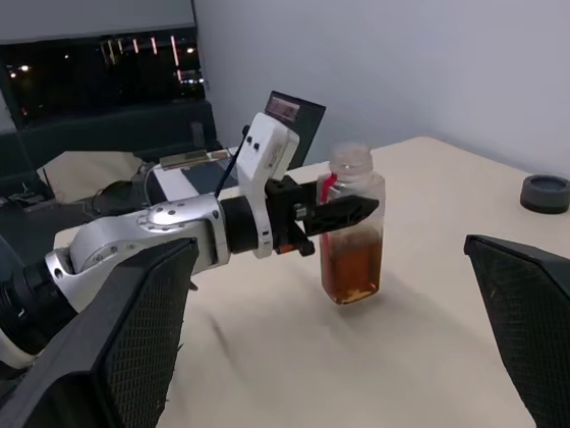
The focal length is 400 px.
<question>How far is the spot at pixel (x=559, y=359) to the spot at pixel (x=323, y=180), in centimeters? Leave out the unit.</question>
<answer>30.1</answer>
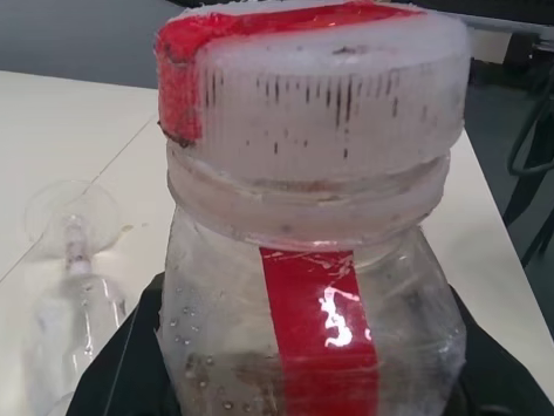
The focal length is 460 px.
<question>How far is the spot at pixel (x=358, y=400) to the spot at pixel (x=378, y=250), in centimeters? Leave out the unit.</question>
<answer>1.9</answer>
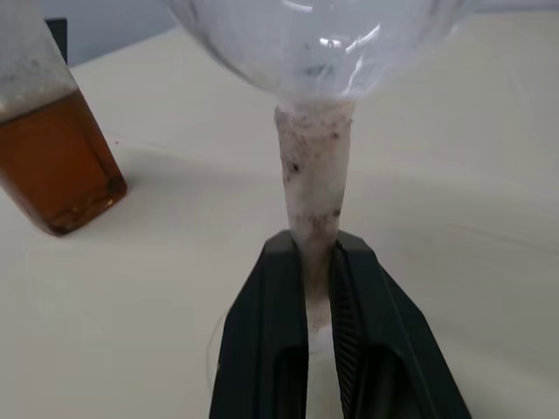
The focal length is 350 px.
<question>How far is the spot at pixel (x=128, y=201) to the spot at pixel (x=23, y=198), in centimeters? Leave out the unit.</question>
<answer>5.5</answer>
